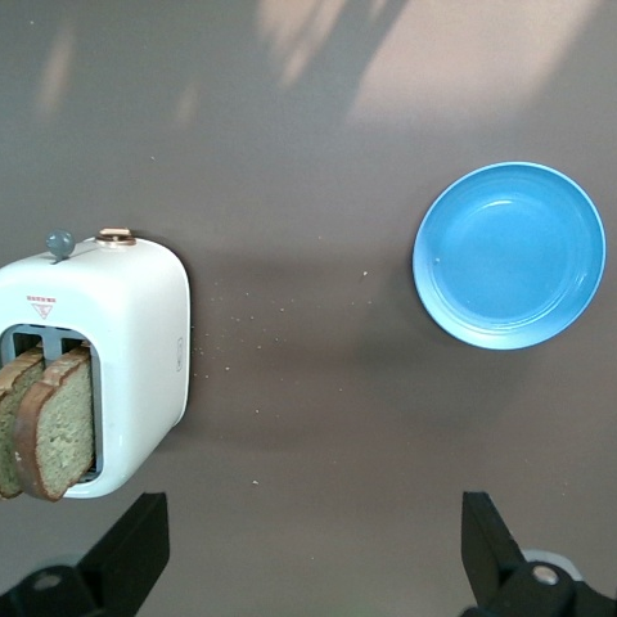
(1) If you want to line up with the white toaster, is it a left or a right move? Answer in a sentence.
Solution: Relative to the gripper, the white toaster is on the left.
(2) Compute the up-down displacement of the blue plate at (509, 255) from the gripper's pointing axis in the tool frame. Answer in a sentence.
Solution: In the wrist camera image, the vertical offset of the blue plate from the gripper's pointing line is 9.2cm up.
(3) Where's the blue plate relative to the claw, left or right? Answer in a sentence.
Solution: To center on the blue plate, the arm must translate right.
